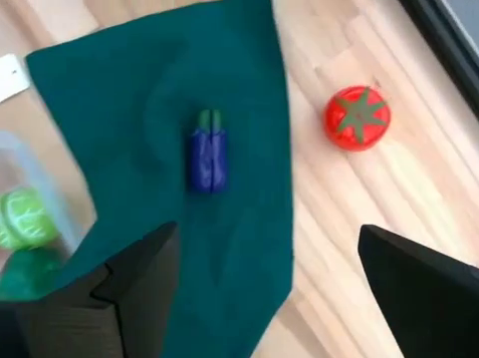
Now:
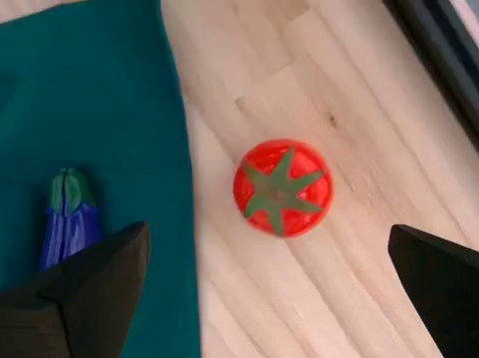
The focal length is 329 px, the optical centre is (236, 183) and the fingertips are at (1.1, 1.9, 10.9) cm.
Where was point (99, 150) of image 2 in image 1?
[227, 98]
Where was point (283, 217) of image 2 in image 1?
[364, 130]
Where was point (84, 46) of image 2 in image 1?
[217, 30]
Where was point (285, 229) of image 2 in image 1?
[364, 138]
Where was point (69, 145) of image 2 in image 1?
[209, 93]
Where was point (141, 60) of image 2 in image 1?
[256, 41]
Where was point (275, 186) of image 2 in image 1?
[359, 110]
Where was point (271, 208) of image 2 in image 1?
[356, 124]
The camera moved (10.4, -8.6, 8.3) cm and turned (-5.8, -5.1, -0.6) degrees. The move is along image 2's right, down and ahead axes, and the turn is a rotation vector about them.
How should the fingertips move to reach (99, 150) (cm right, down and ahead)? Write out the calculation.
Match in image 1: (227, 98)
Lens distortion: small
Without the rotation = (227, 98) rotated by (5.8, 5.1, 0.6) degrees = (258, 61)
Shift in x = 258 - 99 = 159 px
Pixels from centre = 258 - 236 = 22 px
Depth = (focal length * move right - pixels from centre * move ahead) / shift = (329 * 10.4 - 22 * 8.3) / 159 = (3421.6 - 182.6) / 159 = 3239 / 159 = 20.4 cm
Right of the camera = (x - centre x) * depth / focal length = (99 - 236) * 20.4 / 329 = -8.5 cm
Down from the camera = (y - centre y) * depth / focal length = (150 - 183) * 20.4 / 329 = -2.0 cm
From the fingertips = (right, down, depth) - fingertips = (-8.5, -2.0, 20.4) - (1.1, 1.9, 10.9) = (-9.6, -3.9, 9.5) cm
Would the fingertips close on that exact spot? no
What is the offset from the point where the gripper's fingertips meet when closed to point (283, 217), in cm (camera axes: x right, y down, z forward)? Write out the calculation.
Match in image 1: (364, 130)
Lens distortion: small
Without the rotation = (364, 130) rotated by (5.8, 5.1, 0.6) degrees = (403, 94)
Shift in y = 94 - 217 = -123 px
Pixels from centre = 94 - 183 = -89 px
Depth = (focal length * move down - pixels from centre * move ahead) / shift = (329 * (-8.6) - (-89) * 8.3) / (-123) = (-2829.4 - (-738.7)) / (-123) = -2090.7 / (-123) = 17.0 cm
Right of the camera = (x - centre x) * depth / focal length = (283 - 236) * 17.0 / 329 = 2.4 cm
Down from the camera = (y - centre y) * depth / focal length = (217 - 183) * 17.0 / 329 = 1.8 cm
From the fingertips = (right, down, depth) - fingertips = (2.4, 1.8, 17.0) - (1.1, 1.9, 10.9) = (1.3, -0.1, 6.1) cm
Would the fingertips close on that exact spot? no
